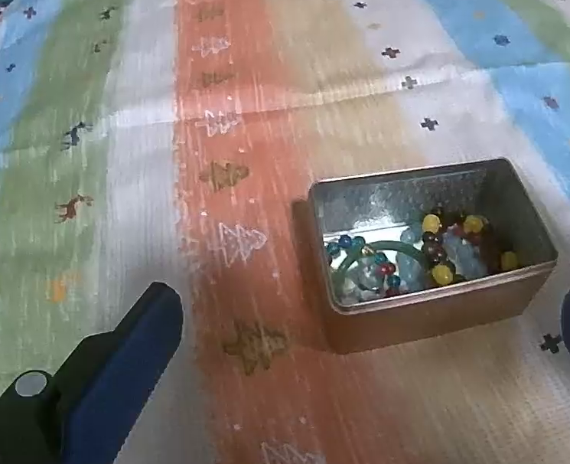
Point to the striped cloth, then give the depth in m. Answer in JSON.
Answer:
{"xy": [249, 113], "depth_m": 0.421}

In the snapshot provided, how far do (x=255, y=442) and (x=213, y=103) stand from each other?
29.9 cm

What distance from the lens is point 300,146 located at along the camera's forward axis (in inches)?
15.63

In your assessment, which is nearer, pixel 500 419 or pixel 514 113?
pixel 500 419

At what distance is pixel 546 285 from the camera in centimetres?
30.1

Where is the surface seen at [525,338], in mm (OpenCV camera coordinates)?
(156, 76, 280)

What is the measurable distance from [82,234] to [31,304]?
0.071 metres

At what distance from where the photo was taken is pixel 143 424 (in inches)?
10.37

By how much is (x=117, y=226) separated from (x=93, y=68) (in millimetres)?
226

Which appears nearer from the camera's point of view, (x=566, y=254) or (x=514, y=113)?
(x=566, y=254)

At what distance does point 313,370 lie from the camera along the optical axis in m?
0.284

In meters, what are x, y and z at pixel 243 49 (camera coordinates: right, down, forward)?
(-0.049, -0.193, 0.479)

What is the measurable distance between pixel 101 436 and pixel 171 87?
0.415m

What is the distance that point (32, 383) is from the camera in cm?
7.8

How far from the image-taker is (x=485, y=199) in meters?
0.318

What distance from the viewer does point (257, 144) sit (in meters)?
0.398

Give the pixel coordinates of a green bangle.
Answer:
[394,255]

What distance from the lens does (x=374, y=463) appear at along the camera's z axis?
0.802 feet

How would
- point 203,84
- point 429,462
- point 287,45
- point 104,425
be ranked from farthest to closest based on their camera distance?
point 287,45 > point 203,84 > point 429,462 > point 104,425
